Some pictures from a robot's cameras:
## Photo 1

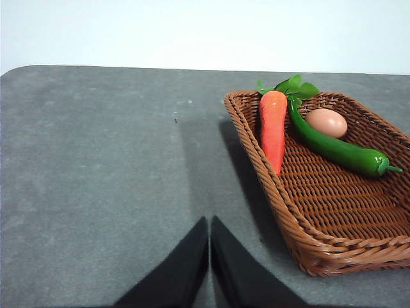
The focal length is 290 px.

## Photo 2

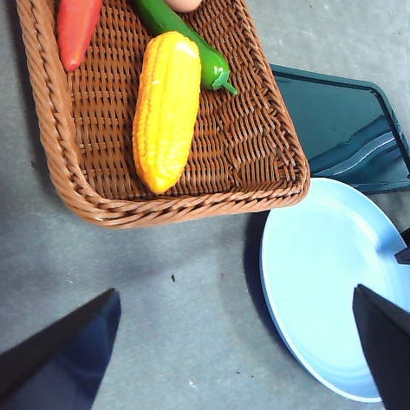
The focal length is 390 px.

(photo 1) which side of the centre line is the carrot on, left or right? Right
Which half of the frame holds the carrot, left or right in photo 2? Left
